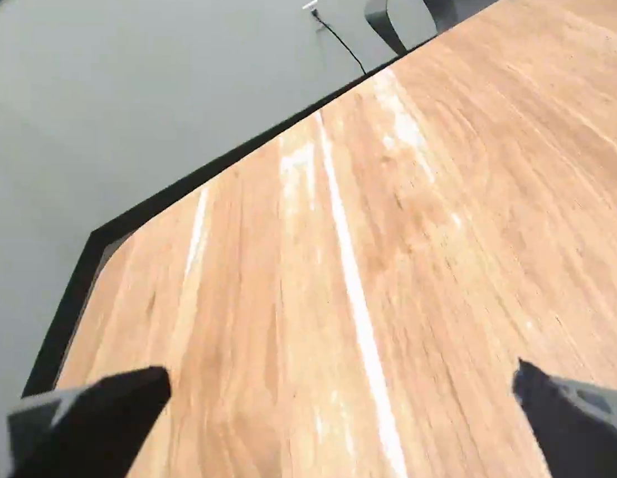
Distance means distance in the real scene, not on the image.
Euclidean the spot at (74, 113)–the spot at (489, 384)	2.6 metres
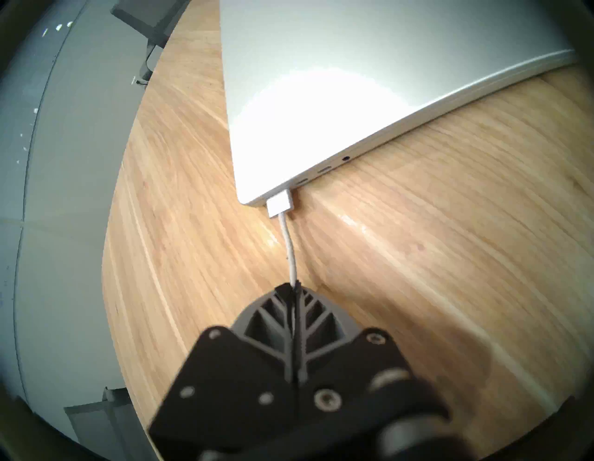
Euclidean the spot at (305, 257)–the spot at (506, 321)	0.1 metres
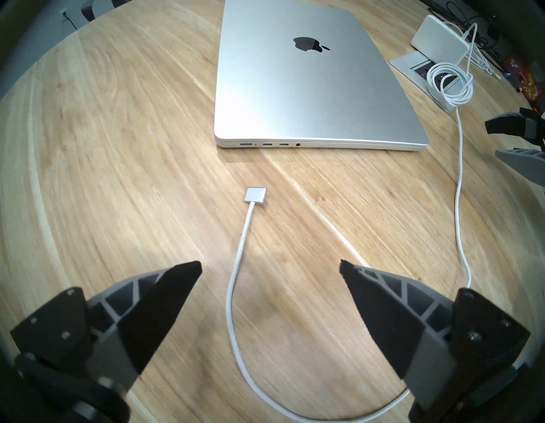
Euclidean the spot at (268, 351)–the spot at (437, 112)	0.4 metres
